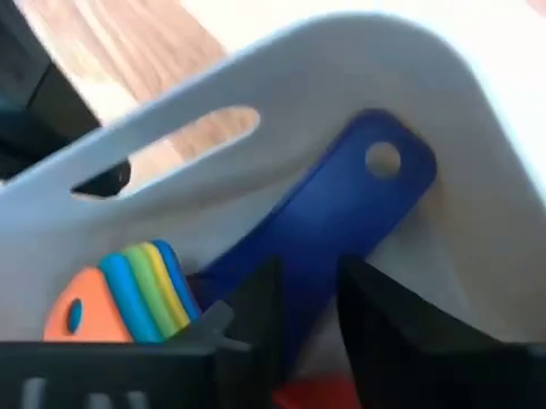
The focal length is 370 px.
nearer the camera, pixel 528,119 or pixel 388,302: pixel 388,302
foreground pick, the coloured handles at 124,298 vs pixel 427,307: pixel 427,307
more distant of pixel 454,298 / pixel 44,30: pixel 44,30
